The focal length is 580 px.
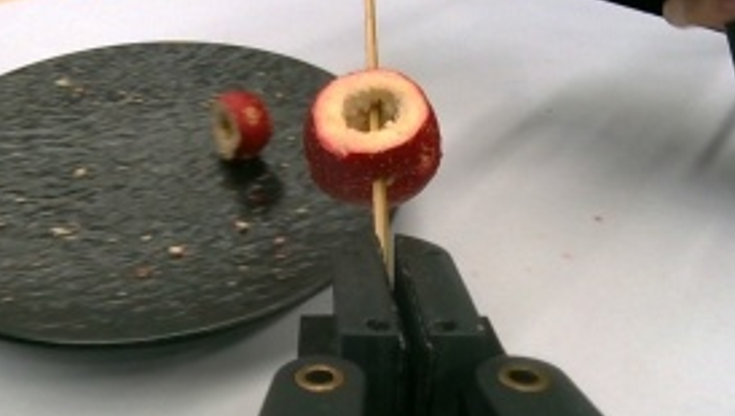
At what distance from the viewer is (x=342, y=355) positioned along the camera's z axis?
0.077 m

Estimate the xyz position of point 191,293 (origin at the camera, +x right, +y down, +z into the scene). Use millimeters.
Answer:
(-59, 29, 190)

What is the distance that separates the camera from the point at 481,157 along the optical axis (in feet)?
0.989

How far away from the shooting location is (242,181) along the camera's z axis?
0.823 ft

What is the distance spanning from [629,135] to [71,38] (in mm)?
340

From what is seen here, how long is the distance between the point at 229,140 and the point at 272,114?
0.137ft

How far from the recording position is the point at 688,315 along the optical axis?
22.8 centimetres

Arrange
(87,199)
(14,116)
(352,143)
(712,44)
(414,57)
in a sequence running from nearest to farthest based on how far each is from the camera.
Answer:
(352,143), (87,199), (14,116), (414,57), (712,44)

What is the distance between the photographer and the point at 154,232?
219 millimetres

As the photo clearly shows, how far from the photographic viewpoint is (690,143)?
33.0cm

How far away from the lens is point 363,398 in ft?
0.218

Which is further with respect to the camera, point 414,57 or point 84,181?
point 414,57

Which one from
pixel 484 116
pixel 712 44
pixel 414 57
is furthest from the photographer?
pixel 712 44

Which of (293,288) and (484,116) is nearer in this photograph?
(293,288)

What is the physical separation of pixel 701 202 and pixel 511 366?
25.7 centimetres

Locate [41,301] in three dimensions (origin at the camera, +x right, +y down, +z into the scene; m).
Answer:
(-0.105, 0.030, 0.178)

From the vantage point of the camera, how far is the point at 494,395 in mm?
67

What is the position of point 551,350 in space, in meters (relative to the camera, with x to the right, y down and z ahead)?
(0.065, 0.051, 0.207)

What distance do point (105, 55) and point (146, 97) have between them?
0.125ft

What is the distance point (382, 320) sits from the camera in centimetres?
8.1

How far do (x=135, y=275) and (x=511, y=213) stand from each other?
16.3 centimetres

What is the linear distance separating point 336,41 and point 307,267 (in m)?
0.236
